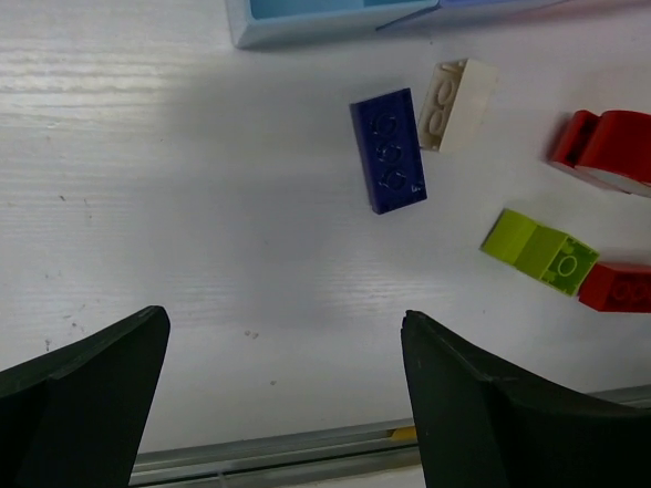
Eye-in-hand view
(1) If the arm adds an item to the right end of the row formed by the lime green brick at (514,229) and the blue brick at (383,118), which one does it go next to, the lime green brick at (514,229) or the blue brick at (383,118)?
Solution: the lime green brick
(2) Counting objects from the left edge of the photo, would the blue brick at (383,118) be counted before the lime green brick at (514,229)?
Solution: yes
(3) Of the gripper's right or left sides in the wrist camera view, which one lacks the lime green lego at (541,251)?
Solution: left
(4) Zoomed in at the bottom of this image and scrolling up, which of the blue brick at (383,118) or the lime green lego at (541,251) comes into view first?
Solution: the lime green lego
